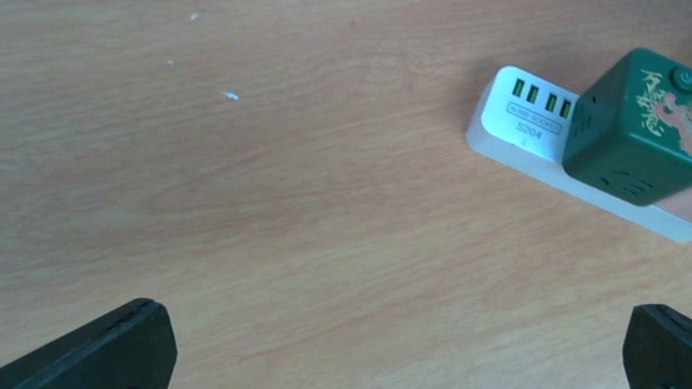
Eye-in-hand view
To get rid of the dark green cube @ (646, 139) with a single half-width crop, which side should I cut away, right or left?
right
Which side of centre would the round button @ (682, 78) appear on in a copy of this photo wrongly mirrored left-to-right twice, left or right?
right
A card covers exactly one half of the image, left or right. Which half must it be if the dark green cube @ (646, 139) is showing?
left
